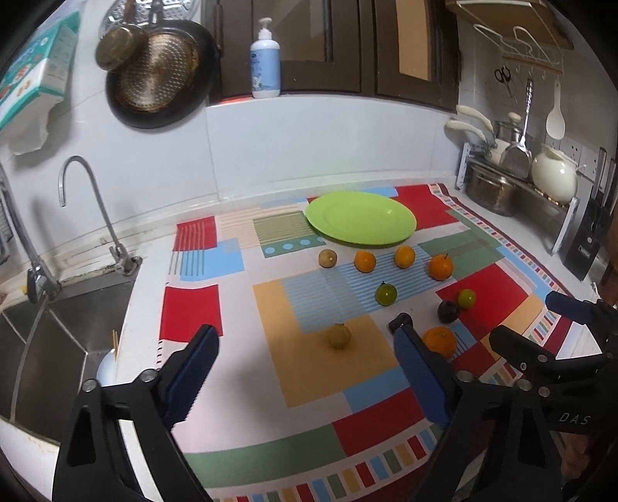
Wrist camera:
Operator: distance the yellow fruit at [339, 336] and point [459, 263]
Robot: About 272 mm
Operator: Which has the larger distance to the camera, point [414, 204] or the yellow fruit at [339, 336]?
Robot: Point [414, 204]
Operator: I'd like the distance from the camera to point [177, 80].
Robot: About 267 mm
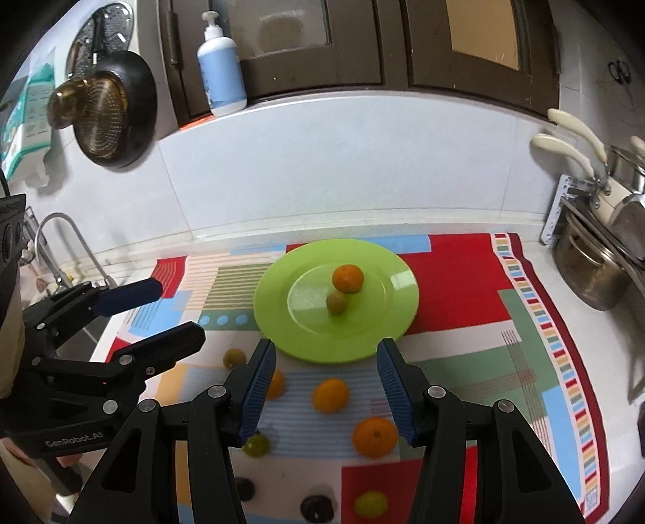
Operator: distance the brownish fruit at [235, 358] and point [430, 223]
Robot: About 354 mm
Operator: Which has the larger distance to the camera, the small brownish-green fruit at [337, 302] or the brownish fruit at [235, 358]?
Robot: The small brownish-green fruit
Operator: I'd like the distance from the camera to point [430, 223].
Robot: About 382 mm
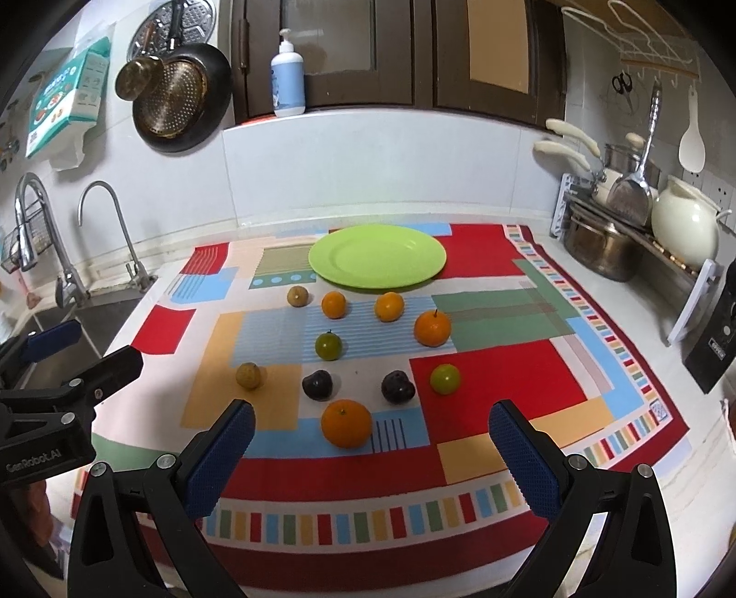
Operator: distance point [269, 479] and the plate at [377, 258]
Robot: About 361 mm
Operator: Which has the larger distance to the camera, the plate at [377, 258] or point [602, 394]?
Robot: The plate at [377, 258]
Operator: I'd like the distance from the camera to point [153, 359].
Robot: About 287 mm
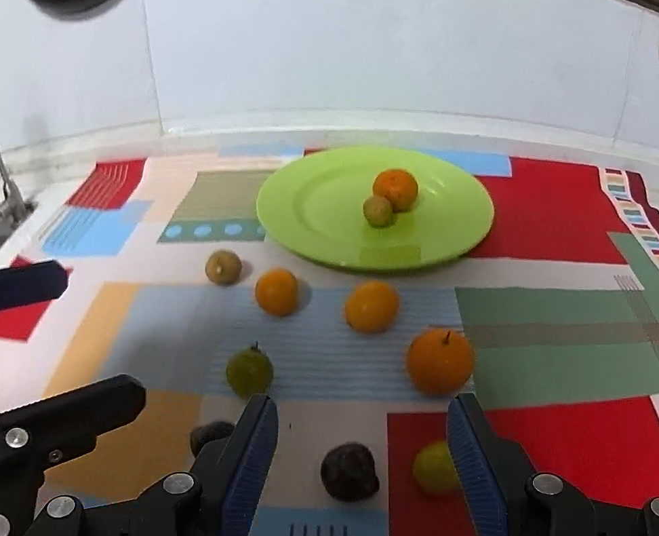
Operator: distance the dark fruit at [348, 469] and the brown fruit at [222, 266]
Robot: About 183 mm
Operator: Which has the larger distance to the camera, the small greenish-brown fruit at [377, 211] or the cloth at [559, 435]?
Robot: The small greenish-brown fruit
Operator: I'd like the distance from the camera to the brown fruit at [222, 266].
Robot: About 308 mm
